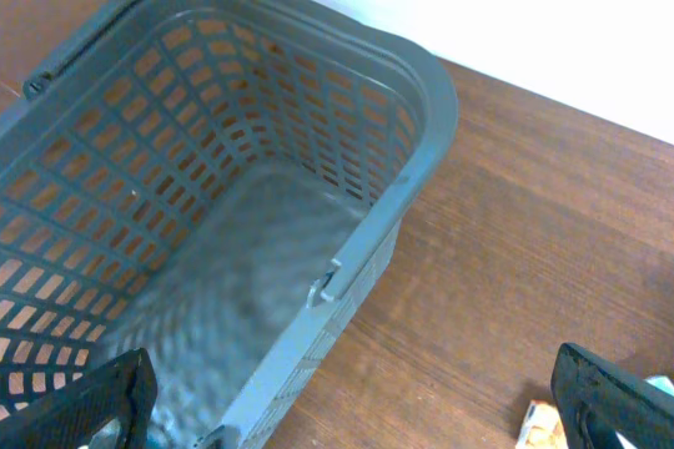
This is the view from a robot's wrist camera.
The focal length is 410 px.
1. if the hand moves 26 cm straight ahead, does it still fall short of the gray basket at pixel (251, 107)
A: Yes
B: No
A
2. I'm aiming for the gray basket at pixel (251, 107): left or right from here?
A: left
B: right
A
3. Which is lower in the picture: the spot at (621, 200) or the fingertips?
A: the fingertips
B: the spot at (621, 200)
A
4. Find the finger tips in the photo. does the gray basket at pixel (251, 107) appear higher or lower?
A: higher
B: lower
A
